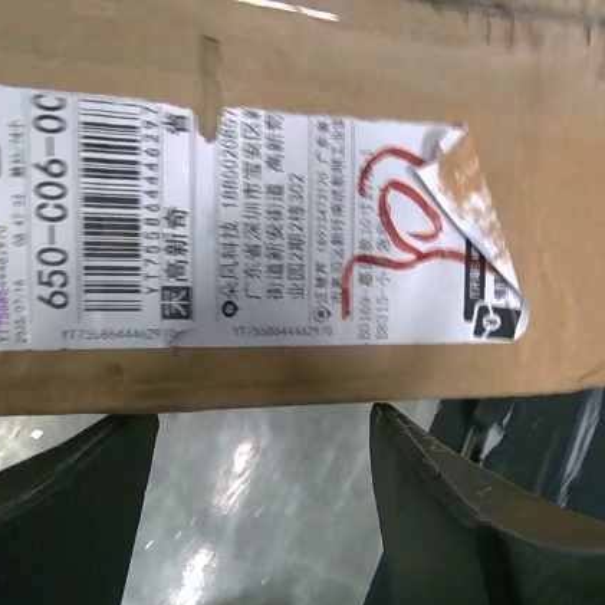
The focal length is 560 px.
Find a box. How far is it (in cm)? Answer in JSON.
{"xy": [553, 82], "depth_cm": 13.7}
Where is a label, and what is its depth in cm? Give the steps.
Location: (104, 229)
Edges: (230, 109), (234, 345)
Apparent size = √((234 - 230)² + (345 - 109)²) = 236 px
Physical size ≈ 4.9 cm
Distance from the camera = focal length × physical size / apparent size = 560 × 4.9 / 236 = 11.6 cm
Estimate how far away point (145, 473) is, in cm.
14.3
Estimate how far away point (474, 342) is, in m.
0.13
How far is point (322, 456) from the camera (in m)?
0.32
